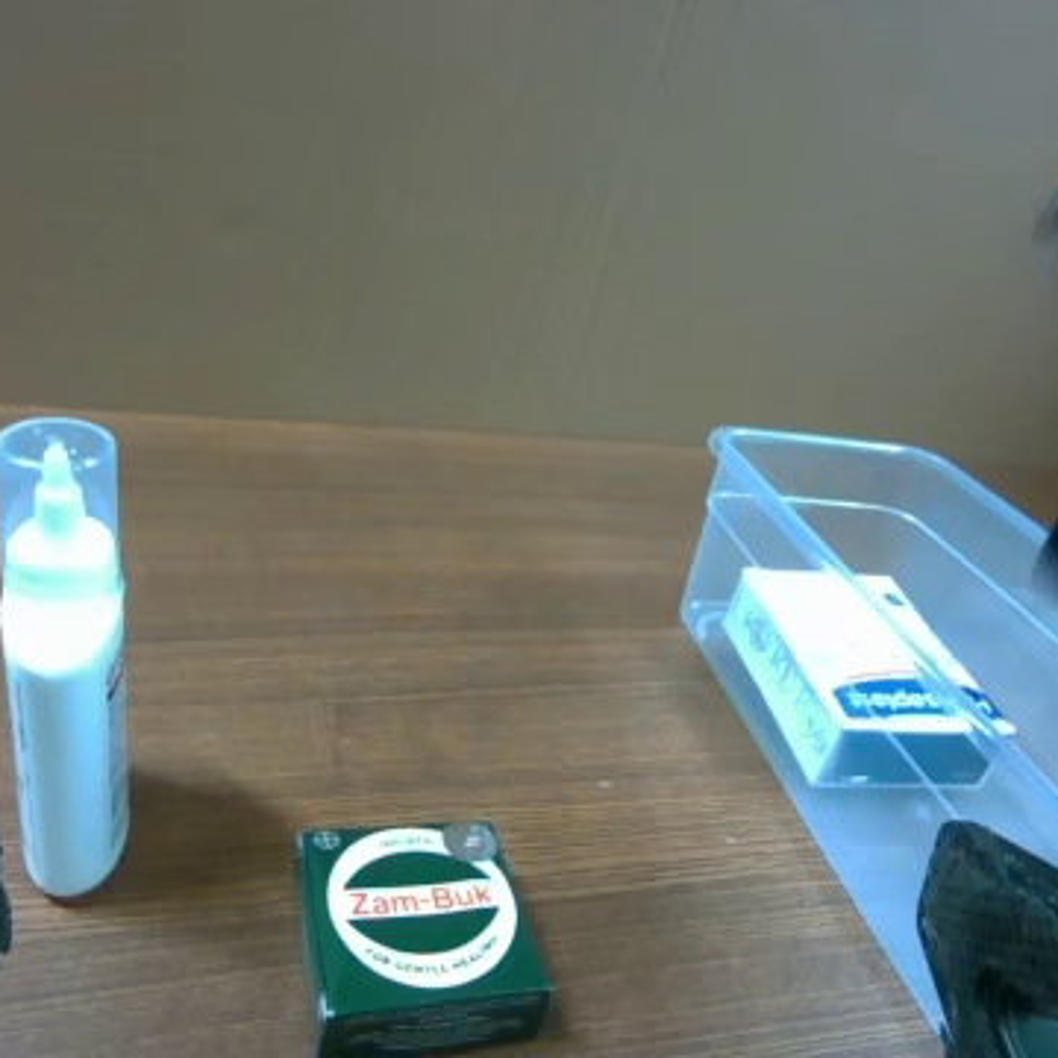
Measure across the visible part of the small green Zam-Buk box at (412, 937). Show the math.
Real size ≈ 6.4 cm
Edge pixels: (306, 948), (528, 927)
Size in pixels = √((528 - 306)² + (948 - 927)²) = 223 px
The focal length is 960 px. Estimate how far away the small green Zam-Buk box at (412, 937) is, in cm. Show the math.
Depth = focal length · real size / size in pixels = 960 · 6.4 / 223 = 27.6 cm
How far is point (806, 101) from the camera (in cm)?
58.2
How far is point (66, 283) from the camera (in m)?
0.537
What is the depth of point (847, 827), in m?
0.350
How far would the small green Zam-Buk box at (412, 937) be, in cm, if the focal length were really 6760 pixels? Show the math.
Depth = focal length · real size / size in pixels = 6760 · 6.4 / 223 = 194.0 cm
